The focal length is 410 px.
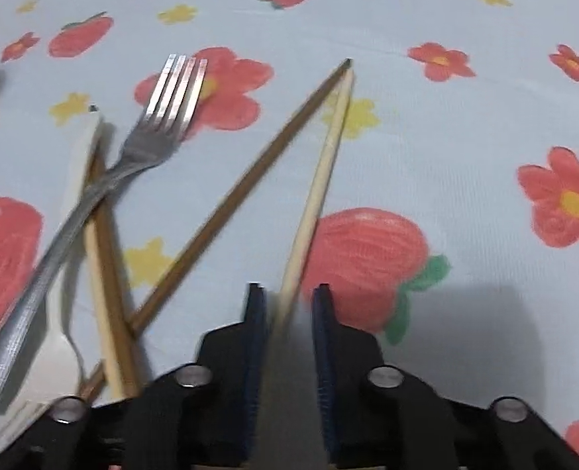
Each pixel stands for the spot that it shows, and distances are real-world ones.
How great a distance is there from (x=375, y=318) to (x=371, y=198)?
46mm

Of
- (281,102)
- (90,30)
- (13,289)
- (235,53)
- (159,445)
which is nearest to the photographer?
(159,445)

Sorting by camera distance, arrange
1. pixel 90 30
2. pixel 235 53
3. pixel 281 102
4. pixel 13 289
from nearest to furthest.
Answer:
pixel 13 289, pixel 281 102, pixel 235 53, pixel 90 30

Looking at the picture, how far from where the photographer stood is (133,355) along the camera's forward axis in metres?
0.127

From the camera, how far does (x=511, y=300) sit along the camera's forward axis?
0.127 metres

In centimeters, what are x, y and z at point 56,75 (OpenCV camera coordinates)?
(-14.4, -9.4, 20.7)

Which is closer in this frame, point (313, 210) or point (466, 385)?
point (466, 385)

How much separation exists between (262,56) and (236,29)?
1.28 inches

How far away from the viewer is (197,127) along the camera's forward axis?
0.572ft

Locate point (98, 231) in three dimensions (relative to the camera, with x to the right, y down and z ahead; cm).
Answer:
(-7.3, 0.0, 14.5)

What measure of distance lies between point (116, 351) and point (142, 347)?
1.1cm

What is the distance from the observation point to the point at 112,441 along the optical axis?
0.217ft

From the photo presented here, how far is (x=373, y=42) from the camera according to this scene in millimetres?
198

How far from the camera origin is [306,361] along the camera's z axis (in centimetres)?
12.4

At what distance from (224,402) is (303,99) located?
5.54 inches

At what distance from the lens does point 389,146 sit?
0.533 ft

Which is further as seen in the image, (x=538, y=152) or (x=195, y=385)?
(x=538, y=152)

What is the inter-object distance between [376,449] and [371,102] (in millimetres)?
147

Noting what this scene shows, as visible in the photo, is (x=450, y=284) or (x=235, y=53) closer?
(x=450, y=284)

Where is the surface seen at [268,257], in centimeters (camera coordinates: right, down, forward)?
(-0.7, 0.8, 14.2)

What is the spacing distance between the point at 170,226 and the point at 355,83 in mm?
107

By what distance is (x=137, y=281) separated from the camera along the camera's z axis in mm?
141

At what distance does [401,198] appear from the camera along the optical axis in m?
0.150
